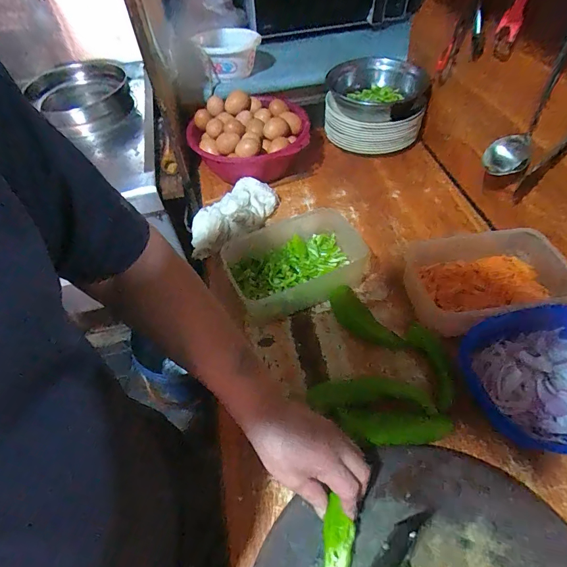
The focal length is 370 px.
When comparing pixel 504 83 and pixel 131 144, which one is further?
pixel 131 144

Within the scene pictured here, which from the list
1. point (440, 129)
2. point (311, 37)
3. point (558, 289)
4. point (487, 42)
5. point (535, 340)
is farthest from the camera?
point (311, 37)

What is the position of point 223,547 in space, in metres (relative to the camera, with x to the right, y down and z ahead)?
(-0.076, 0.333, 0.463)

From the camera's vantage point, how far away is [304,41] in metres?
0.964

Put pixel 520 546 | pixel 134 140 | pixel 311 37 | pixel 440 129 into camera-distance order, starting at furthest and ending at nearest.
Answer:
pixel 134 140 > pixel 311 37 > pixel 440 129 > pixel 520 546

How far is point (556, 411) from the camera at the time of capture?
46.9 cm

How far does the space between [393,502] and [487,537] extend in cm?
9.4

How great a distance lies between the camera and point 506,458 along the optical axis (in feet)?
1.482

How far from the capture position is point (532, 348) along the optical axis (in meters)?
0.500

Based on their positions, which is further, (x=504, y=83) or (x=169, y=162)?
(x=169, y=162)

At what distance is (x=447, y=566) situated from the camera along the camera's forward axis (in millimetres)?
362

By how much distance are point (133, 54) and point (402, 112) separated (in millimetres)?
937

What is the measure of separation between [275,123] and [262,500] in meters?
0.702

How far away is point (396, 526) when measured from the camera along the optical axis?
0.383m

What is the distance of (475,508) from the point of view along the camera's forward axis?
1.282ft

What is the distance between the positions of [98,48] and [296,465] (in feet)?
4.832

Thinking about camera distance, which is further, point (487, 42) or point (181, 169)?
point (181, 169)

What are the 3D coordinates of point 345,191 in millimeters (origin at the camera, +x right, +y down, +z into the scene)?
(129, -195, 772)

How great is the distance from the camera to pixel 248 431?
14.77 inches

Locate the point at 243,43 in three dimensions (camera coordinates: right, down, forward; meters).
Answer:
(-0.087, -0.525, 0.803)

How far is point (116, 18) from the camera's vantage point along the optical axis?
113.4cm

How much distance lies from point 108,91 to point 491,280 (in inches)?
50.24

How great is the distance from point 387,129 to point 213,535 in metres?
0.788
